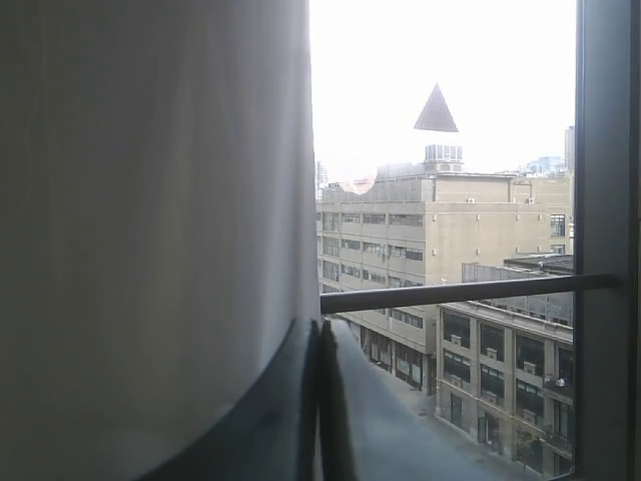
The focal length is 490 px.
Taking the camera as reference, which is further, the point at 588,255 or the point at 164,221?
the point at 588,255

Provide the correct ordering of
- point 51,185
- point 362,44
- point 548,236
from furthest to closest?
point 548,236 > point 362,44 > point 51,185

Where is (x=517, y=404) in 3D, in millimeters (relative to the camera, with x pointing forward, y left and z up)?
(1377, -547, -512)

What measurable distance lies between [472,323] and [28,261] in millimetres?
1047

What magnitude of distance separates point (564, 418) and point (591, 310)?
375 millimetres

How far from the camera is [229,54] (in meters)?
0.72

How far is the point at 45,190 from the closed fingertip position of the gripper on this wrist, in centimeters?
62.0

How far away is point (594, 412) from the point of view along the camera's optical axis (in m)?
1.27

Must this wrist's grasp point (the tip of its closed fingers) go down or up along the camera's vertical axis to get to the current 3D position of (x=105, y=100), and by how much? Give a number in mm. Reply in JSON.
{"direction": "up", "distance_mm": 188}

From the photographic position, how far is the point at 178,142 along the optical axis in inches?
27.78

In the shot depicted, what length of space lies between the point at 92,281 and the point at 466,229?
88.0cm

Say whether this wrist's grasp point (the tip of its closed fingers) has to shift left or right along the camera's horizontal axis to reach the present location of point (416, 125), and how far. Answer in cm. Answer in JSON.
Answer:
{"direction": "right", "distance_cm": 22.2}

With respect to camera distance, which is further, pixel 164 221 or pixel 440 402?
pixel 440 402

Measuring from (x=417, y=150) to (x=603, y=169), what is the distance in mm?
465

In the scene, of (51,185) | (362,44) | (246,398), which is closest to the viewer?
(246,398)

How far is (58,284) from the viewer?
2.101 ft

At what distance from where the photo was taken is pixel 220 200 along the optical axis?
73.5cm

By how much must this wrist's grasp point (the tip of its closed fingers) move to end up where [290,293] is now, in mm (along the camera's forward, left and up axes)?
(641, 43, -83)

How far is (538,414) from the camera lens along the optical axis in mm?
1404

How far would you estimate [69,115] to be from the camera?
2.095ft

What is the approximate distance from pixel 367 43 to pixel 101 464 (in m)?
0.87

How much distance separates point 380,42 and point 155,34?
0.52m

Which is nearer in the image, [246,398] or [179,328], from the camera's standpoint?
[246,398]

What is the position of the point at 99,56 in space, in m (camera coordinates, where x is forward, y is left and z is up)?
(0.652, 0.288, 0.213)

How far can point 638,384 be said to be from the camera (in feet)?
3.95

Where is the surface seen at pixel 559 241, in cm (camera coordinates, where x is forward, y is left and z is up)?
(136.8, -66.0, -6.0)

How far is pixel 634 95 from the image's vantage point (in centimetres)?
112.7
